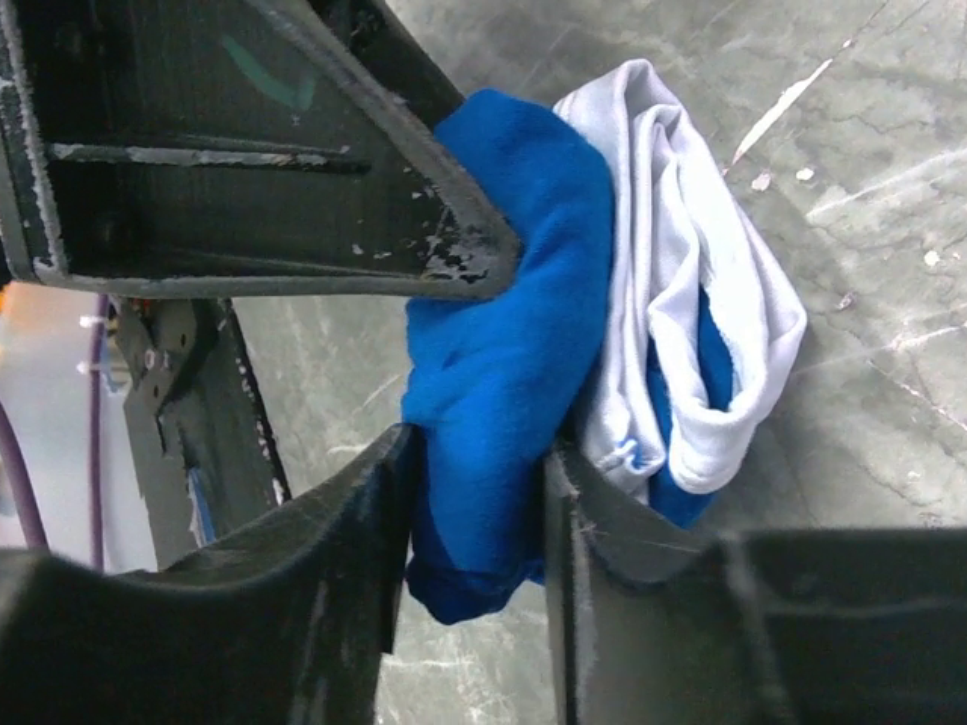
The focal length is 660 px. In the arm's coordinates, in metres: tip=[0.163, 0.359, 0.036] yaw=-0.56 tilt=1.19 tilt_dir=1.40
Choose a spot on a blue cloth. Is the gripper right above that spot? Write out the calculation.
Blue cloth: pixel (505, 351)
Spot straight below the gripper: (549, 444)
Offset right in the picture ≈ 0.026 m (as if seen from straight overhead; perspective puts the point's pixel left of the landing spot)
Offset up in the picture ≈ 0.015 m
Picture right, in the arm's axes = (cos(yaw), sin(yaw)) = (cos(-0.56), sin(-0.56)) = (0.847, -0.531)
Picture up, in the arm's axes = (-sin(yaw), cos(yaw)) = (0.531, 0.847)
Move = offset right · picture right + offset up · picture up = 0.026 · (0.847, -0.531) + 0.015 · (0.531, 0.847) = (0.030, -0.001) m
Target = tip + move = (0.163, 0.359) + (0.030, -0.001) = (0.193, 0.358) m
Length of the move = √(0.030² + (-0.001)²) = 0.030 m
Lined up (within 0.02 m)? 0.030 ≥ 0.02, so no
